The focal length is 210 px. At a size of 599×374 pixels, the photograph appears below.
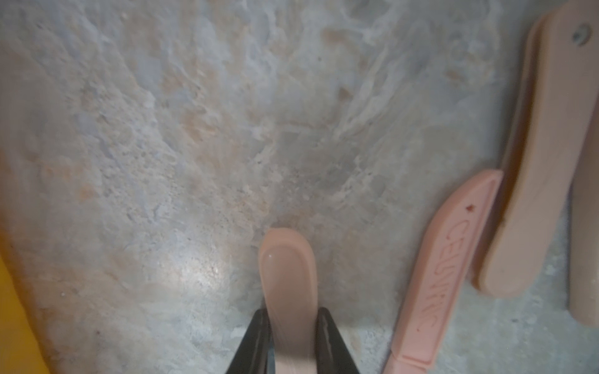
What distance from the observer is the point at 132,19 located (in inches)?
2.79

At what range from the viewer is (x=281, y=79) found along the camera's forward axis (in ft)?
0.248

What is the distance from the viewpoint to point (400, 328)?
9.8 cm

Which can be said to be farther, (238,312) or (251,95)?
(238,312)

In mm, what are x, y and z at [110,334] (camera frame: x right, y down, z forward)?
(-86, 61, 99)

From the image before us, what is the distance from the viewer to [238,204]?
8.6 centimetres

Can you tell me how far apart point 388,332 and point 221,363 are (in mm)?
83

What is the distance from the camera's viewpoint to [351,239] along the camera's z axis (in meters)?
0.090

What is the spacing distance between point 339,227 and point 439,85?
6.2cm

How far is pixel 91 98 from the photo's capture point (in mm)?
76

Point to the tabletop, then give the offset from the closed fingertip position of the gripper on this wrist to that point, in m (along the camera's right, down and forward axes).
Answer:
[201,269], offset (-0.040, -0.021, -0.003)

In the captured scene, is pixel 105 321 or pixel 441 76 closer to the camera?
pixel 441 76

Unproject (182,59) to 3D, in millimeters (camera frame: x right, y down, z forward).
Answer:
(-38, -45, 74)

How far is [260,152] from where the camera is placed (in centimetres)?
8.1

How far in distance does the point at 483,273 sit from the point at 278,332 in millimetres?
86

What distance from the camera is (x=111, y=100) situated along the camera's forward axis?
0.076 m

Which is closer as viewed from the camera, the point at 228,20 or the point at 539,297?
the point at 228,20

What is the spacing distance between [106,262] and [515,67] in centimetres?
17.6
